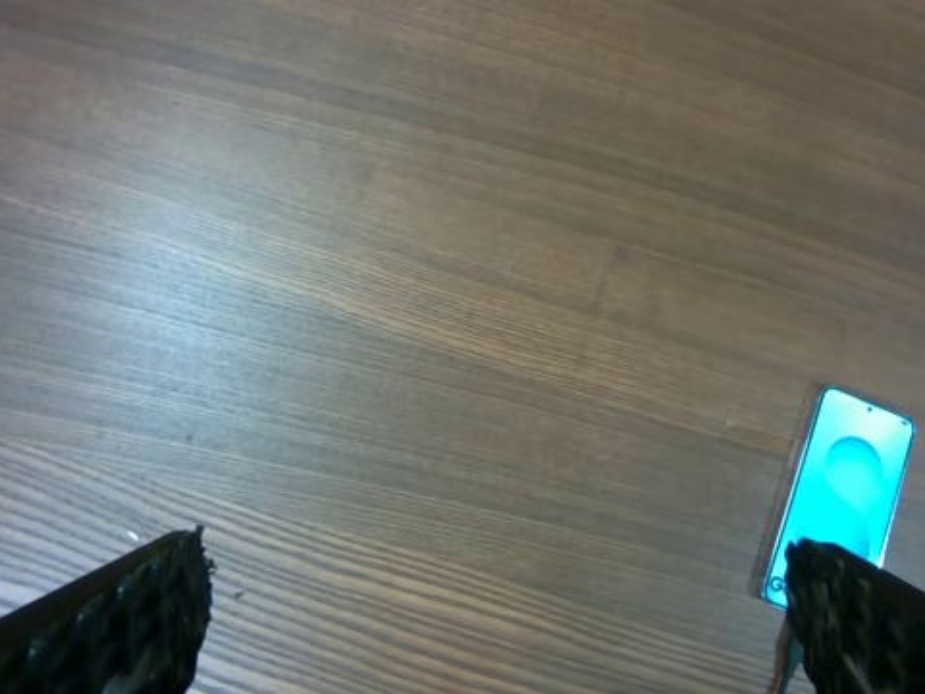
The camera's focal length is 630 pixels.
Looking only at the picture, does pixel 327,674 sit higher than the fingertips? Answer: no
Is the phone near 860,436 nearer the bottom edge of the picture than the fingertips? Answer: no
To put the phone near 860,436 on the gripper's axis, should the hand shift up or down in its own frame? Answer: down
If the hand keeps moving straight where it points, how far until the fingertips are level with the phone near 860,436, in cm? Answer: 27.4 centimeters
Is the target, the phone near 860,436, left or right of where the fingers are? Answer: right
